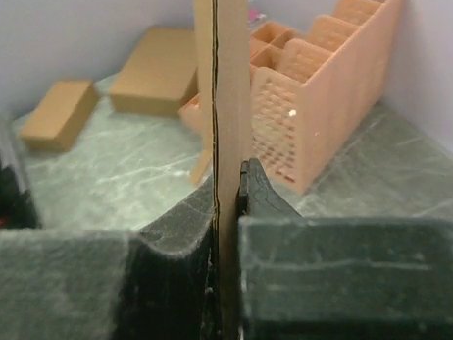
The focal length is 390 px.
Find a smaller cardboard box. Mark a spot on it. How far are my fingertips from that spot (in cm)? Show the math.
Where the fingertips would meet: at (249, 160), depth ≈ 14.9 cm
Smaller cardboard box: at (59, 112), depth ≈ 85.1 cm
Ahead = object depth - fingertip depth = 85.1 - 14.9 = 70.2 cm
Right of the fingertips ≈ -43.7 cm
Down from the fingertips ≈ -2.7 cm
Straight-line distance = sqrt(ahead^2 + right^2 + down^2) = sqrt(70.2^2 + (-43.7)^2 + (-2.7)^2) = 82.7 cm
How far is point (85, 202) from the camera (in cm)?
74.2
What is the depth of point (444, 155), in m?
0.758
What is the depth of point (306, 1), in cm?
94.6
